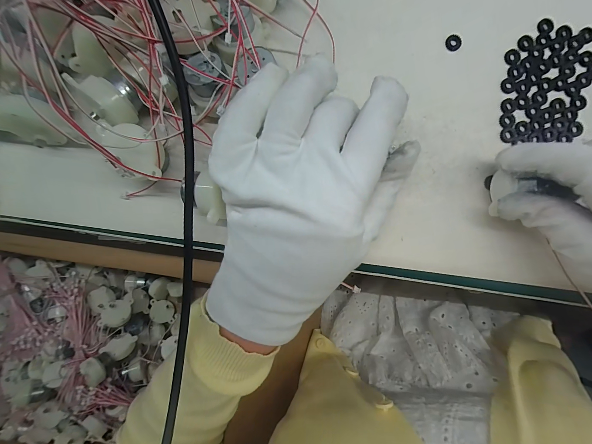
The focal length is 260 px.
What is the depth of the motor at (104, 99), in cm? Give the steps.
Edges: (61, 75), (138, 123)
True size ≈ 5.4 cm
Size in pixels = √((138 - 61)² + (123 - 75)²) = 91 px
Distance = focal length × true size / size in pixels = 260 × 5.4 / 91 = 15.4 cm
